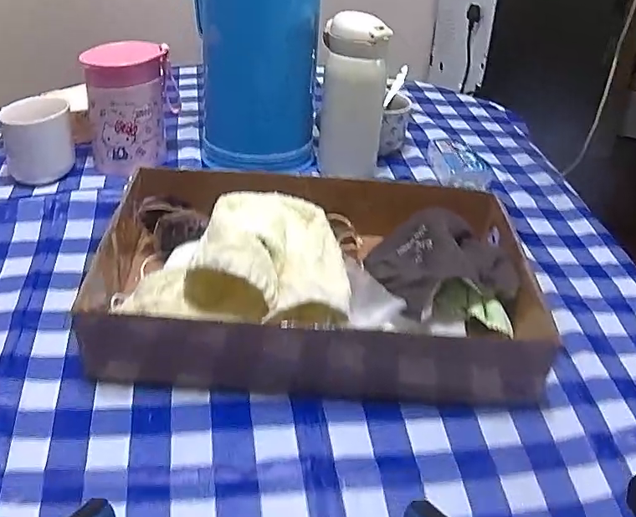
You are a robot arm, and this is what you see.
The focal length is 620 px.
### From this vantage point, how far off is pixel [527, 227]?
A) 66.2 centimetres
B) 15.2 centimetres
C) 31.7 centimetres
A

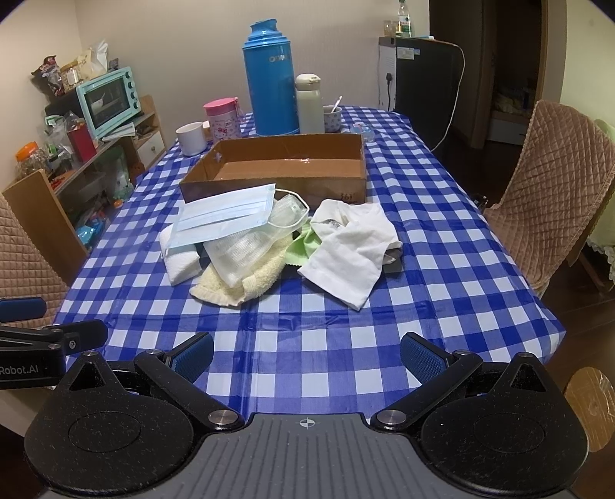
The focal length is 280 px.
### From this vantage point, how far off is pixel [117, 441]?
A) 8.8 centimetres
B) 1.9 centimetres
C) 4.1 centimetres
C

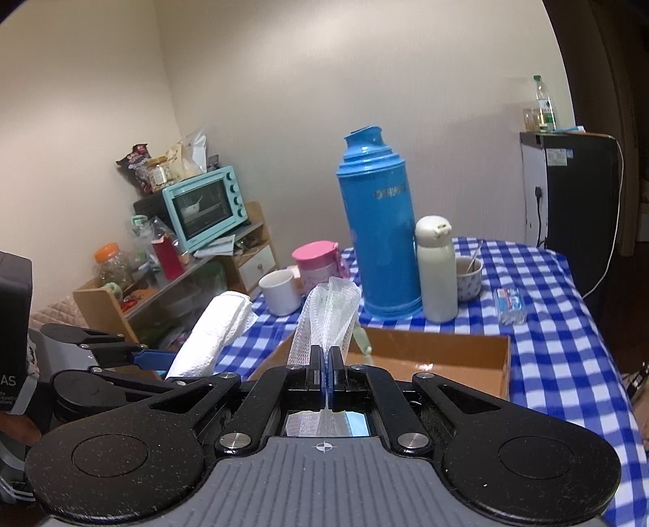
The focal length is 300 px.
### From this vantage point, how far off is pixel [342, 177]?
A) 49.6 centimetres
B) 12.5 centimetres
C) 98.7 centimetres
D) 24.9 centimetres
A

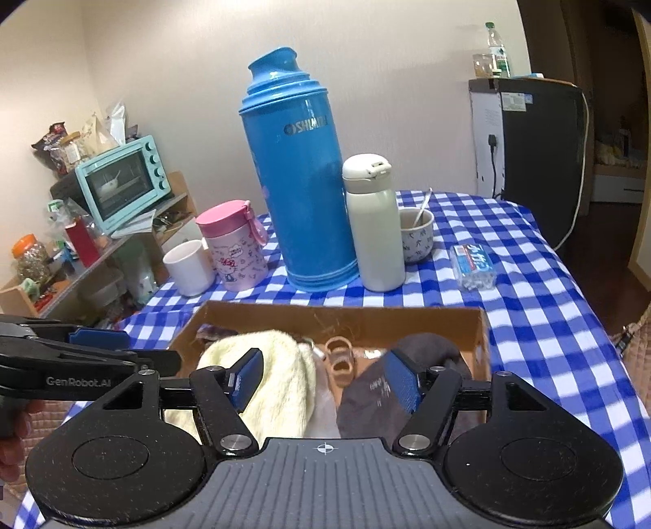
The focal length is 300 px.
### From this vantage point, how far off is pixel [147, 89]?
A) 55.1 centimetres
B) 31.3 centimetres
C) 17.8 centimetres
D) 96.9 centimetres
D

